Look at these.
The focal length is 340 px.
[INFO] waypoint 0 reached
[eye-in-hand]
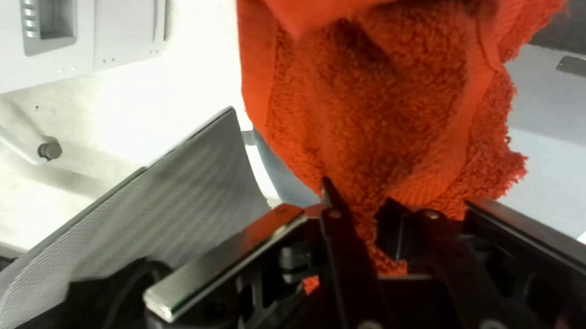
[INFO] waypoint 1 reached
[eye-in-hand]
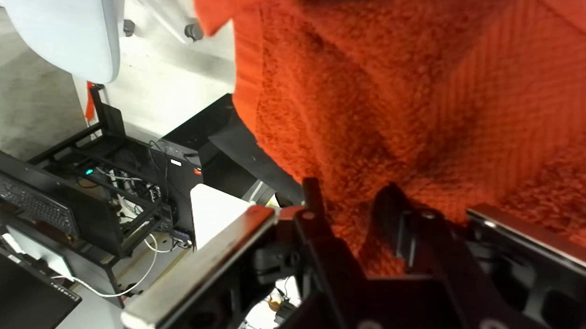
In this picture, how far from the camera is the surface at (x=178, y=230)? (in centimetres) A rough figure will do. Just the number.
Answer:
142
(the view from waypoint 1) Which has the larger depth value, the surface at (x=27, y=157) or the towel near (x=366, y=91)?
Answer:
surface at (x=27, y=157)
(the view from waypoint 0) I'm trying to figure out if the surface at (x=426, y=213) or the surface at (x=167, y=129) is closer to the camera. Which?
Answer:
surface at (x=426, y=213)
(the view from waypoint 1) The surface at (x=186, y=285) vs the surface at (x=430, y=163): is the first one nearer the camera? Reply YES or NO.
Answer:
YES
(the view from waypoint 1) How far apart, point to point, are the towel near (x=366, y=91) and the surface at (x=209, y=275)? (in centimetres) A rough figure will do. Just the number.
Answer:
12
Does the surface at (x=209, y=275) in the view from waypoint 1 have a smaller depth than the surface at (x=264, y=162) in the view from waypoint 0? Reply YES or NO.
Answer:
YES
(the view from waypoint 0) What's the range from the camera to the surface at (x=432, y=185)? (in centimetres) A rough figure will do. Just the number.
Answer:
16
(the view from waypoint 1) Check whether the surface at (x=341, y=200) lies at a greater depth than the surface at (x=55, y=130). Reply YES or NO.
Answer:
NO
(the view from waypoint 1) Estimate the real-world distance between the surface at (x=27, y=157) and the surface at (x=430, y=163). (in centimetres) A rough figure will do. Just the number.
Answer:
239
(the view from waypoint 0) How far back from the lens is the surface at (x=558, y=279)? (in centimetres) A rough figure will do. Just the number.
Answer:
11
